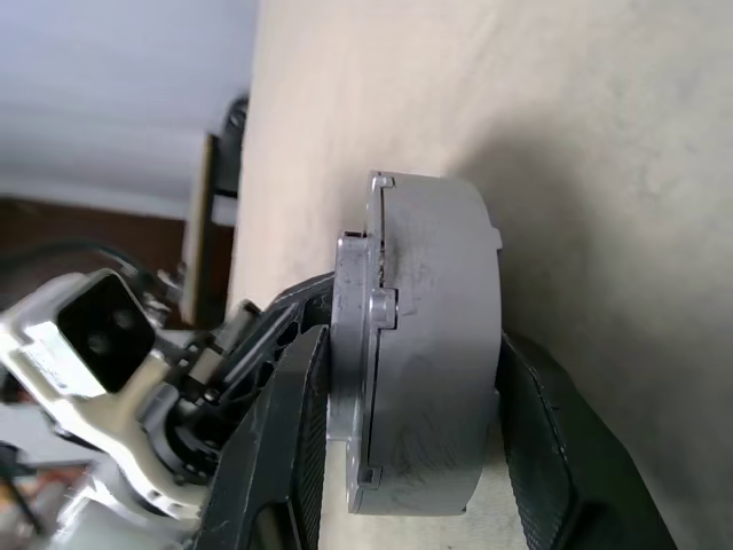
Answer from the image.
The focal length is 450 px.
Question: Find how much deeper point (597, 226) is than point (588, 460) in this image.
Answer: About 3.1 cm.

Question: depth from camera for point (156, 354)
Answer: About 17.9 cm.

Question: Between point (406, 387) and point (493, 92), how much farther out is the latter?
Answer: About 5.2 cm.

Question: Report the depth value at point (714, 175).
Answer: About 7.3 cm.

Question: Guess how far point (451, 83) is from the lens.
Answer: About 15.6 cm.

